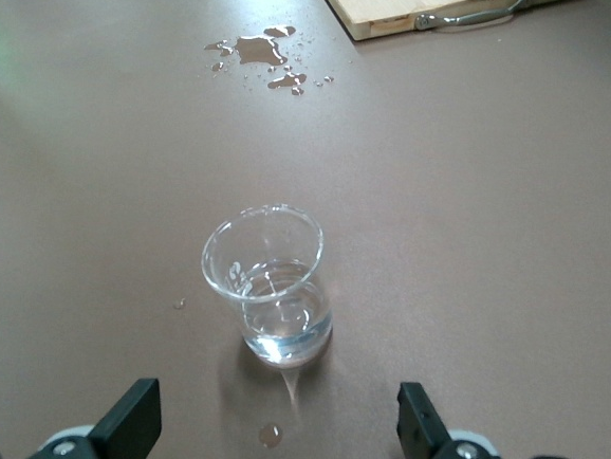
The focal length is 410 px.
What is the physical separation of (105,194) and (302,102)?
0.557ft

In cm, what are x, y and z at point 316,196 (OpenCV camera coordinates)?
(0.7, -2.1, 26.3)

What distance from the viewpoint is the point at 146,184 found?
11.65 inches

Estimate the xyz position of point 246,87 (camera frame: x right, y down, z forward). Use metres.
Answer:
(-0.053, -0.128, 0.372)

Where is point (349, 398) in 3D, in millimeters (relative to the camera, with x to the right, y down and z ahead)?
(19, 73, 174)

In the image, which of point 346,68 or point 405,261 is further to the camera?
point 346,68

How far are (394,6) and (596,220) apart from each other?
0.958ft

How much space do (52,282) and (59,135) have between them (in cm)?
17.6

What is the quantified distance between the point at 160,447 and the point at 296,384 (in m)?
0.063

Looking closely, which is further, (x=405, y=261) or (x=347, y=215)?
(x=347, y=215)

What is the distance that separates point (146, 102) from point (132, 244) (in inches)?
7.15

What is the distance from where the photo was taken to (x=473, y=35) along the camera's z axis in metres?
0.382

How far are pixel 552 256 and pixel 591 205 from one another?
0.048 m

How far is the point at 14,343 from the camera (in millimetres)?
217

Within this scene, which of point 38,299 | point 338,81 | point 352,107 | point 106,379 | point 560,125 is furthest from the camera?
point 338,81

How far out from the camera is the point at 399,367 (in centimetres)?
18.0

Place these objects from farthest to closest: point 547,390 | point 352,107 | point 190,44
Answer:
point 190,44, point 352,107, point 547,390

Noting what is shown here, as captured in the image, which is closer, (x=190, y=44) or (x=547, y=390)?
(x=547, y=390)

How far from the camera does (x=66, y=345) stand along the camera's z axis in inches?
8.36

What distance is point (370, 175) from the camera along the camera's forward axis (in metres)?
0.269

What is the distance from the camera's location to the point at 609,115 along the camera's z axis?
0.277 metres

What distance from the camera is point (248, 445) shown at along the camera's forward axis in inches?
6.56

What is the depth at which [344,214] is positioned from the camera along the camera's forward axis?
248 millimetres
